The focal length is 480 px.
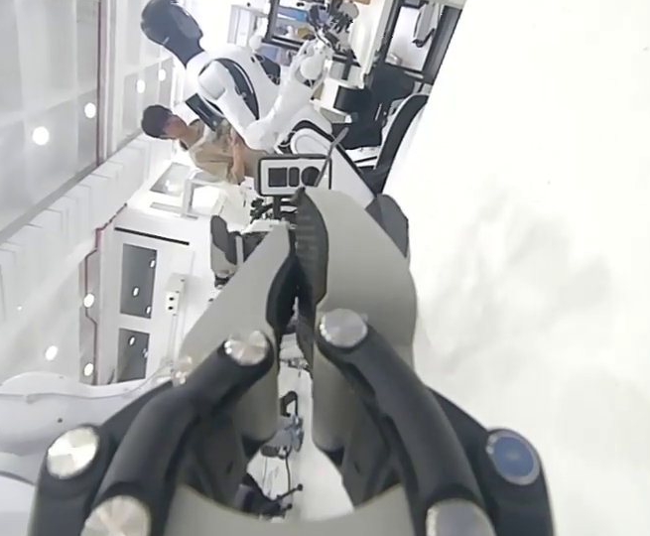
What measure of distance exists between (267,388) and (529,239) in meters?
0.29

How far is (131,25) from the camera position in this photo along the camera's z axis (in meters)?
5.31

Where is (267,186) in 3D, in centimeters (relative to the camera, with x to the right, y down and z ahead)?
(-4.5, -7.0, 37.2)

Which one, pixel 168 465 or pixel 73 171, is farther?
pixel 73 171

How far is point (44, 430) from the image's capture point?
0.57 metres

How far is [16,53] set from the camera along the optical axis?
4213 millimetres

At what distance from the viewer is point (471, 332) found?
384 millimetres

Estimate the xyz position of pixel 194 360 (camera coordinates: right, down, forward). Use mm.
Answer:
(-24, 17, 86)

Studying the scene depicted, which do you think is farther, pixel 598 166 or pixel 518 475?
pixel 598 166

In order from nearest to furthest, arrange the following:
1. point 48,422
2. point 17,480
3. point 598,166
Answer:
point 598,166 → point 17,480 → point 48,422

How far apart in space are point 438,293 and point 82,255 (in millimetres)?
5878

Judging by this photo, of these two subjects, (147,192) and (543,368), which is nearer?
(543,368)

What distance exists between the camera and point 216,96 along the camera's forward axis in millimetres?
1642

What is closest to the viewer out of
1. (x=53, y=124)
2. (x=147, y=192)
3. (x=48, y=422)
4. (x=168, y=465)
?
(x=168, y=465)

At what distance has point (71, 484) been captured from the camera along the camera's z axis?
70 millimetres

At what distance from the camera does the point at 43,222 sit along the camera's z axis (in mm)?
4718

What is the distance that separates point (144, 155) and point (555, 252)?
633.7cm

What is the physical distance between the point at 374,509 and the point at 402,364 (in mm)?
24

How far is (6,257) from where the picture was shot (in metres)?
4.42

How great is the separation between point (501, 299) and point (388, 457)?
30.2cm

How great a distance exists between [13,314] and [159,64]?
363.0cm

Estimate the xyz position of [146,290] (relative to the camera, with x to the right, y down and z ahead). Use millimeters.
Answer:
(-2333, 271, 5892)

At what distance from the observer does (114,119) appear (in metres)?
5.61
